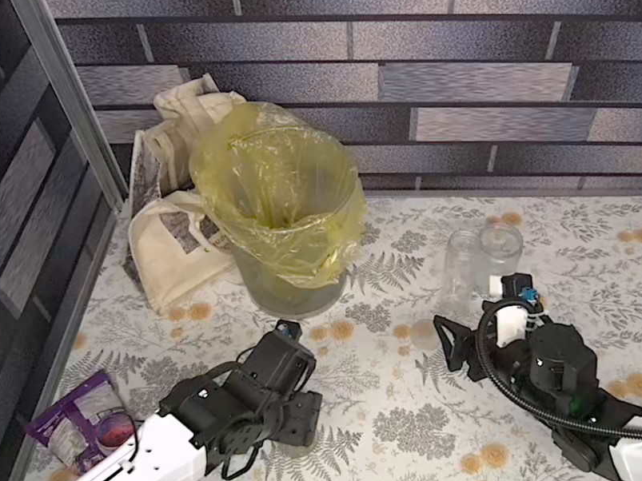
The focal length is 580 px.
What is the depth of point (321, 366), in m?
0.983
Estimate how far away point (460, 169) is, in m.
1.240
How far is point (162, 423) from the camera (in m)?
0.536
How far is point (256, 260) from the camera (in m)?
0.857
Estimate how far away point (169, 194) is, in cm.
99.5
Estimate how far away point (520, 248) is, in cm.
98.6
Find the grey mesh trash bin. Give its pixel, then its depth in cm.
(270, 292), 103.1 cm
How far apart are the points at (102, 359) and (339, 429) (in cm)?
42.5
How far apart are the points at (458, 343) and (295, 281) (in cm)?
29.9
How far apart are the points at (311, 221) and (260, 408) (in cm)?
30.6
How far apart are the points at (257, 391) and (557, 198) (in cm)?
85.0
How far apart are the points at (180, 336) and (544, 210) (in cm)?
76.3
